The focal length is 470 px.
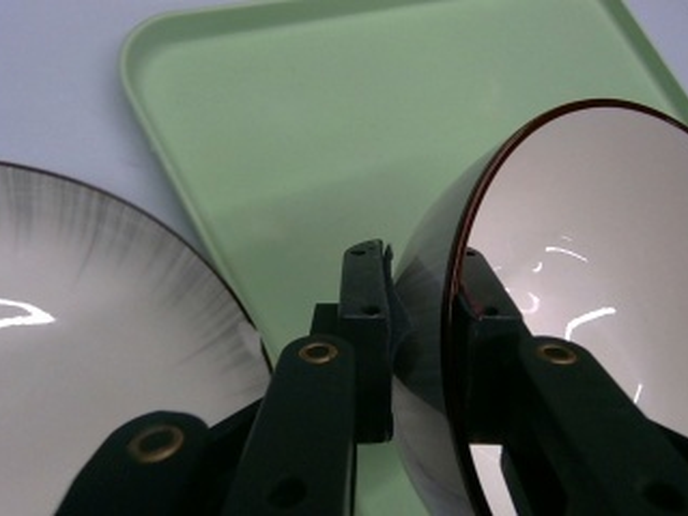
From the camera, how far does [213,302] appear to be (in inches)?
6.35

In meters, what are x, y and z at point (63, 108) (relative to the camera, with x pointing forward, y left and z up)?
(0.189, 0.111, 0.059)

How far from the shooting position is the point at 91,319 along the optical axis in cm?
16.1

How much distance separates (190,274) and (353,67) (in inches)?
5.96

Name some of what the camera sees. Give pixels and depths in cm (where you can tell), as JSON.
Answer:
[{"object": "bowl", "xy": [618, 267]}, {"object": "plate", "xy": [37, 364], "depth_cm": 15.4}]

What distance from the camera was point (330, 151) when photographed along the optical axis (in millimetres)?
227

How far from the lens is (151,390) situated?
16.1 cm

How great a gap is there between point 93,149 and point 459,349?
0.172 meters

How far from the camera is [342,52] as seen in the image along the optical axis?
9.91 inches

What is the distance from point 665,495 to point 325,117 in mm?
214

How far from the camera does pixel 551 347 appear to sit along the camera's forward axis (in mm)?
72

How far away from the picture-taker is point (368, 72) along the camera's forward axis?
254 millimetres

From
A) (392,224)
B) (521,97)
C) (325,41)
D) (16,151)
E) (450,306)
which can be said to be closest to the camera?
(450,306)

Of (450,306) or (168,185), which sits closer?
(450,306)

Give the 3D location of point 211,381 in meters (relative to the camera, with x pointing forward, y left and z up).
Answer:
(0.165, 0.046, -0.043)

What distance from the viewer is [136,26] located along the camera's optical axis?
7.86 inches

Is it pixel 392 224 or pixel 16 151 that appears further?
pixel 392 224

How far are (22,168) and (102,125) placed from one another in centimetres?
5.2
